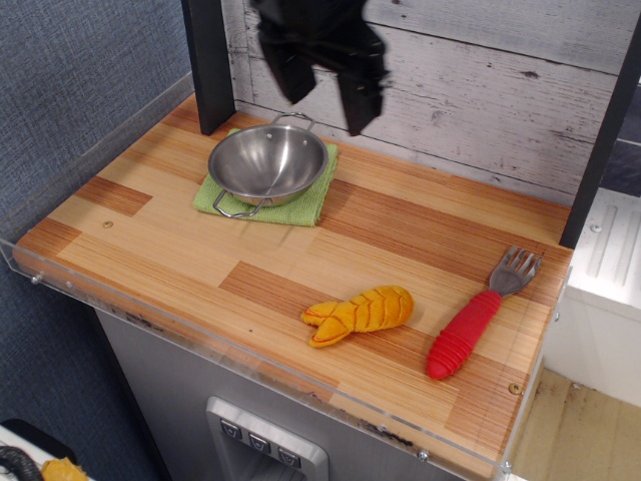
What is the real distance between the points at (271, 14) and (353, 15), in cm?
5.0
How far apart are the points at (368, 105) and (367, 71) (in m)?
0.035
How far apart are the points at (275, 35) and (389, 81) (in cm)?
8.1
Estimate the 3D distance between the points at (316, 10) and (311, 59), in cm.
4.4
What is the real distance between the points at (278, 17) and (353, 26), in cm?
4.8
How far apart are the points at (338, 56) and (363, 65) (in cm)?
2.6
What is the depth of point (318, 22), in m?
0.330
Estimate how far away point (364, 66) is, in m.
0.335
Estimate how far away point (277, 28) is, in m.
0.372
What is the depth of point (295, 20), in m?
0.336
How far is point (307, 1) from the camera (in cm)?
31.7
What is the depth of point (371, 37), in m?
0.329
